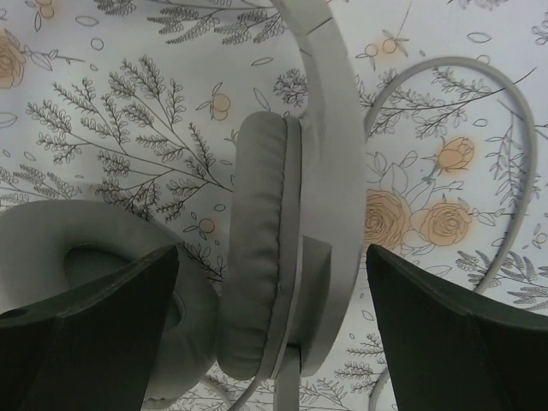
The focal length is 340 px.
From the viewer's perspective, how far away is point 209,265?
0.205m

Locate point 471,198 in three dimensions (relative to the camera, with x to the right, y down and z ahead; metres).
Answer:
(0.111, -0.006, 0.188)

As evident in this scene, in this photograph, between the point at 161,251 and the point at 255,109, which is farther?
the point at 255,109

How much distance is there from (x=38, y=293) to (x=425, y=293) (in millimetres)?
147

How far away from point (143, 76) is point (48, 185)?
0.282 ft

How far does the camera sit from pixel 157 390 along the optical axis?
0.450 feet

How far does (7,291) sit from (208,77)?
13.1cm

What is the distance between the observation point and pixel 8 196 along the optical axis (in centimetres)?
19.6

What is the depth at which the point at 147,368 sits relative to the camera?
113mm

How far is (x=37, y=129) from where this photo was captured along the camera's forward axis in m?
0.185

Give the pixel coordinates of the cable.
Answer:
[532,163]

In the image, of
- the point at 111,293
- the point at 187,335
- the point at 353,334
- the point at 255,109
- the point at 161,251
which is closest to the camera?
the point at 111,293

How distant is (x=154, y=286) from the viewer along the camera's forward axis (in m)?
0.119

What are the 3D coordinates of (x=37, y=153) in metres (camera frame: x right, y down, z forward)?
(-0.135, -0.032, 0.189)

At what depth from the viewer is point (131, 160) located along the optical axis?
18.8 centimetres

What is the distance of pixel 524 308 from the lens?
0.206 m

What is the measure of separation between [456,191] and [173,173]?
6.27 inches

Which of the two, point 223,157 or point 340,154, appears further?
point 223,157
